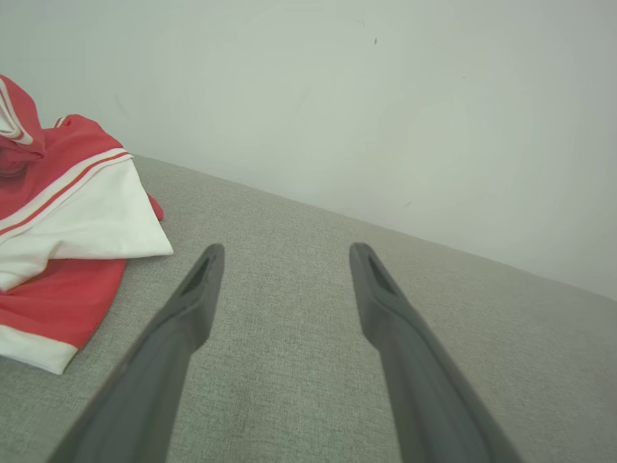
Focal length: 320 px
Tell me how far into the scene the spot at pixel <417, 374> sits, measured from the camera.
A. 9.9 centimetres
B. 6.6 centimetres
B
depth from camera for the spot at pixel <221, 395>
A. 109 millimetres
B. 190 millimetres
B
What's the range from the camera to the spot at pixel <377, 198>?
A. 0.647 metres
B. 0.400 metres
A
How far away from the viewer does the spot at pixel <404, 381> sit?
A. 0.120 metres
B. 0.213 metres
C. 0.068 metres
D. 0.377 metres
C
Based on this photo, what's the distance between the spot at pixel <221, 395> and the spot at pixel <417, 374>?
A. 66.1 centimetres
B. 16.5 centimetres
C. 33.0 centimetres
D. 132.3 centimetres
B
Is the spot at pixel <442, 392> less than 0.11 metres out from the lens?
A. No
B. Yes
B
